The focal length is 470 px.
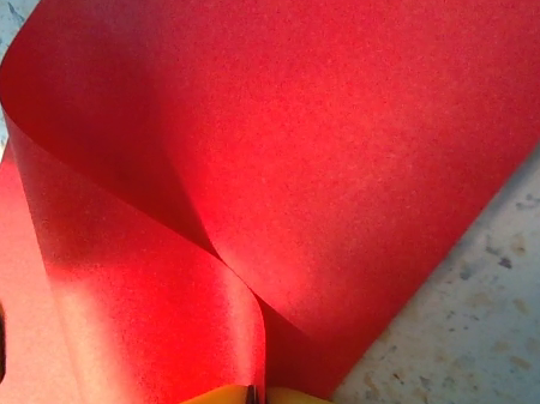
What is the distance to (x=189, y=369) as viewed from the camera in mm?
95

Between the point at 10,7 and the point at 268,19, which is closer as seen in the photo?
the point at 268,19

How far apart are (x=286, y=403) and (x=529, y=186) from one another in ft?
0.163

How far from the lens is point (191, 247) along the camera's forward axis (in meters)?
0.089

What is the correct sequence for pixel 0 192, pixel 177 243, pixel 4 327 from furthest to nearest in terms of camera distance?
pixel 0 192
pixel 177 243
pixel 4 327

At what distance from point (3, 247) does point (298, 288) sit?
0.291ft

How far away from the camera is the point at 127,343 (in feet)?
0.329

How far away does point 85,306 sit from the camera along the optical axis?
103mm

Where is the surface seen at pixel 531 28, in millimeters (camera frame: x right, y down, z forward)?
(32, -21, 61)

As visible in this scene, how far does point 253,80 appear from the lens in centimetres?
7.8

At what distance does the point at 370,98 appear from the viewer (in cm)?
7.1

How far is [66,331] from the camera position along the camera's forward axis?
110 millimetres

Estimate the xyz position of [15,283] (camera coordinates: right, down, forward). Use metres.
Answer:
(-0.070, 0.022, 0.124)

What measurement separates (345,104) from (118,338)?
70mm

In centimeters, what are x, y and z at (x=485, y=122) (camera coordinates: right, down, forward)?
(2.9, -1.1, 6.5)

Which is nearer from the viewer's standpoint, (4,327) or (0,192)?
(4,327)

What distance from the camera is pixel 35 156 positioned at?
10.3 centimetres

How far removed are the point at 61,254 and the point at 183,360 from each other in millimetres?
37

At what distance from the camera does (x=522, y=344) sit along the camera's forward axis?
2.65 inches

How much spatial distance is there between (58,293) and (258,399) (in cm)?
5.5

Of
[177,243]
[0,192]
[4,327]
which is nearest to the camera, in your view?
[4,327]

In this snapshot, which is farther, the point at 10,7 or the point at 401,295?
the point at 10,7
